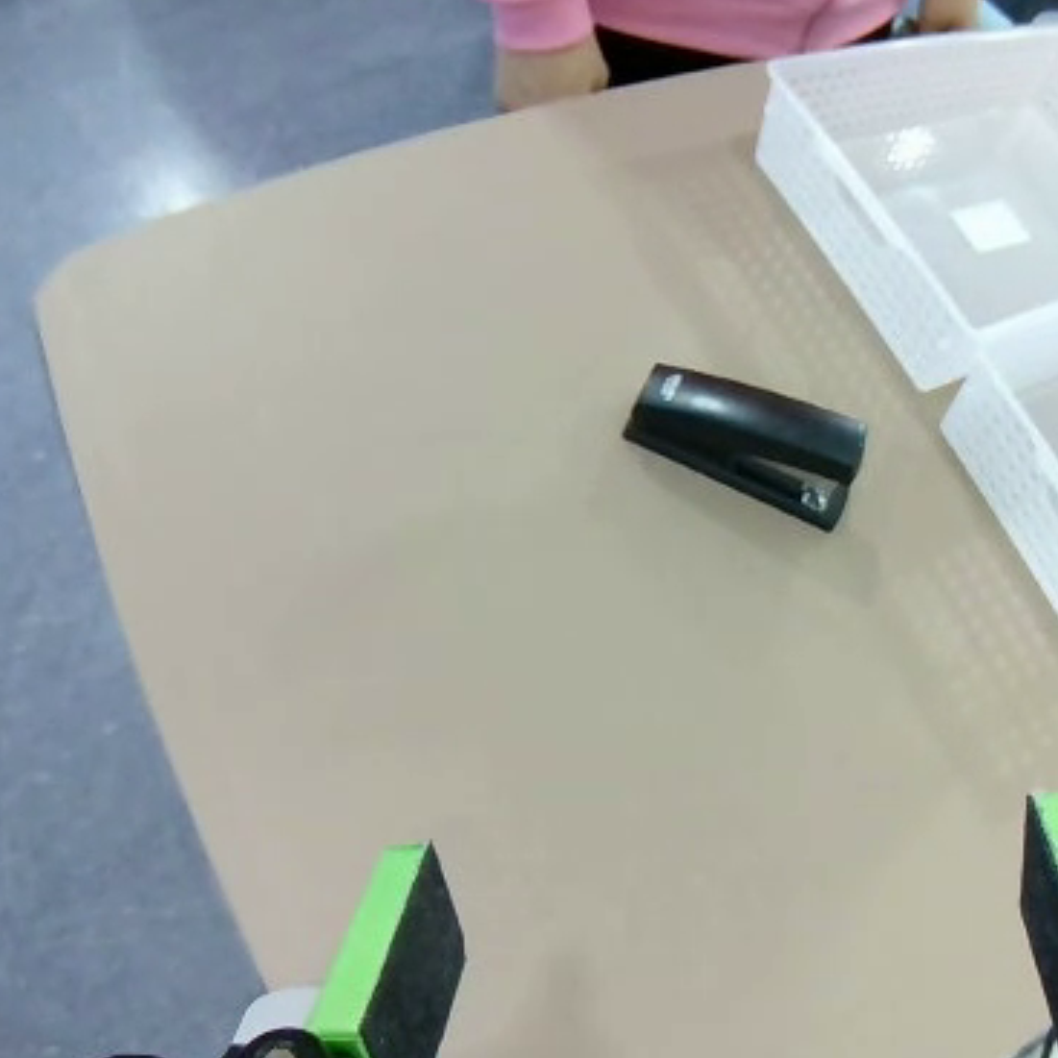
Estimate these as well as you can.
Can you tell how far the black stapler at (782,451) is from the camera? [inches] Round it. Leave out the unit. 20
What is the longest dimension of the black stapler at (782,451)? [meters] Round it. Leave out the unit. 0.11
